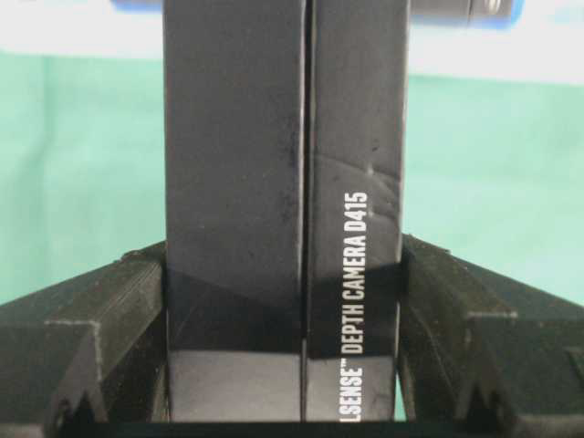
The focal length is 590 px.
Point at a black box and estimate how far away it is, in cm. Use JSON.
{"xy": [359, 36], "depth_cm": 10.2}
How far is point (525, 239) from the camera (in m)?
0.456
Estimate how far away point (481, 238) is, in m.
0.459
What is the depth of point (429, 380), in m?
0.125
